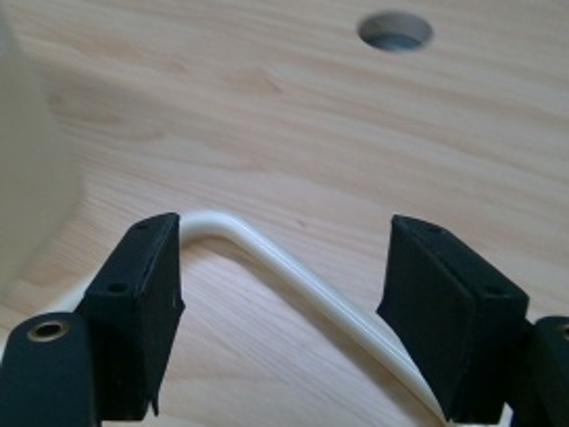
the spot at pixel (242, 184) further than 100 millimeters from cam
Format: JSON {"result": true}
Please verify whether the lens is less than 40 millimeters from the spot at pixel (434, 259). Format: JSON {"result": false}
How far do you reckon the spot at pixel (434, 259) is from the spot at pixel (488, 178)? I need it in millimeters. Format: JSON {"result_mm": 168}
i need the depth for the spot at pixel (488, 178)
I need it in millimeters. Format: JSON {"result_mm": 236}
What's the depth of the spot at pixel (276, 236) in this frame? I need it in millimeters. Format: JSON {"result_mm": 217}
